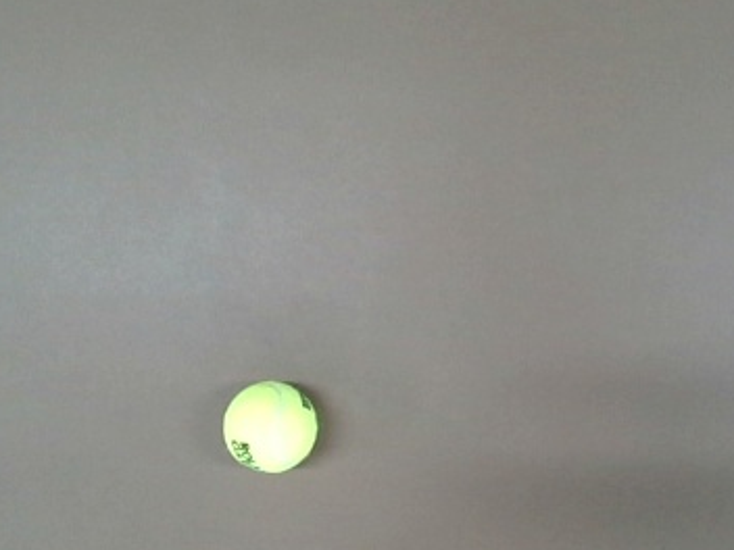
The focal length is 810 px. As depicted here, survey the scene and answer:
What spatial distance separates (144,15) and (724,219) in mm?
469

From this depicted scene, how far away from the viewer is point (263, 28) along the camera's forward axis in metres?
0.64

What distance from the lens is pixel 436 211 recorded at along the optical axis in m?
0.63

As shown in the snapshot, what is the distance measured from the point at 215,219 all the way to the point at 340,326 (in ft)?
0.41

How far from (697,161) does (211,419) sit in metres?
0.43

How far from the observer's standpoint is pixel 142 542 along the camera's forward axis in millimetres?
639

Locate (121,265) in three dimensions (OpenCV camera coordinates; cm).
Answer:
(-18.9, -0.6, 64.4)

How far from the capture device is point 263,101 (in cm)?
64.0

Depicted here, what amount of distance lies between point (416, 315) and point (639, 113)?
0.23 metres

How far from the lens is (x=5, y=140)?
65.3cm

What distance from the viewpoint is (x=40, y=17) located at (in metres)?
0.65

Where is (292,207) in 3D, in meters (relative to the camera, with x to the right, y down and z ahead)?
(-0.056, -0.051, 0.636)

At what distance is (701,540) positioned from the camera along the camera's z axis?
23.94 inches

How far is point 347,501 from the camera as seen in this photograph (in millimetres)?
628

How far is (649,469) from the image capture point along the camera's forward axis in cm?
61.3

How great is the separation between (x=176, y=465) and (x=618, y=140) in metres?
0.43

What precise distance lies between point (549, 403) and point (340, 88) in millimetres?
290

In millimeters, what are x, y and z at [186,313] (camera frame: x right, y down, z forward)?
(-140, 31, 640)
